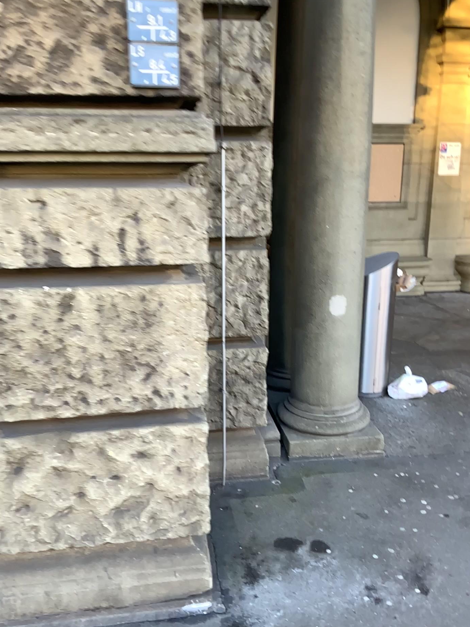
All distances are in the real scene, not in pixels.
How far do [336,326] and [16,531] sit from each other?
1916 mm

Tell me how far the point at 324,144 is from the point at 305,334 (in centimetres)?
105

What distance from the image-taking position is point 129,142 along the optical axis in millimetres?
1626

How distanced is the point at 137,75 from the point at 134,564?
1702 millimetres

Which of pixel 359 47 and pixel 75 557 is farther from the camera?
pixel 359 47

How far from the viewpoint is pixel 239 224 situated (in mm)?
2620

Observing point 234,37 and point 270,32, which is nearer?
point 234,37

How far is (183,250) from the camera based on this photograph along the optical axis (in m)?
1.76

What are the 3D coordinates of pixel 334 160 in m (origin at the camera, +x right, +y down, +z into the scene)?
(0.53, -0.81, 2.87)

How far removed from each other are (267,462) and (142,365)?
147 centimetres

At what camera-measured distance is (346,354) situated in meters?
3.14

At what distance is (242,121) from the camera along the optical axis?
2483mm

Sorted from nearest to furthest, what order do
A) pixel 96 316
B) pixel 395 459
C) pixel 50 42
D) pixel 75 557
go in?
pixel 50 42 < pixel 96 316 < pixel 75 557 < pixel 395 459

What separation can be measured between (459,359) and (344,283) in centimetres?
229

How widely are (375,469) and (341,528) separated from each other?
0.60 m

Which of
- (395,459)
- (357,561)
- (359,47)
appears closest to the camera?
(357,561)

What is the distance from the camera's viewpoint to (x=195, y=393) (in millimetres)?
1888

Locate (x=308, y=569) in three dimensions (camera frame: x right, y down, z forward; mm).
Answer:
(304, 1058, 2240)

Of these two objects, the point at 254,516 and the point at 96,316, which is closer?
the point at 96,316

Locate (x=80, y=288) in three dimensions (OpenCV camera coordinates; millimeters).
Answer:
(-496, -81, 1747)

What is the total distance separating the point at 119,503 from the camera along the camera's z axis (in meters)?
1.94

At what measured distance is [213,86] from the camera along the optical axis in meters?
1.73

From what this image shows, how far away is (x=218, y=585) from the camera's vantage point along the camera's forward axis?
2.15 m
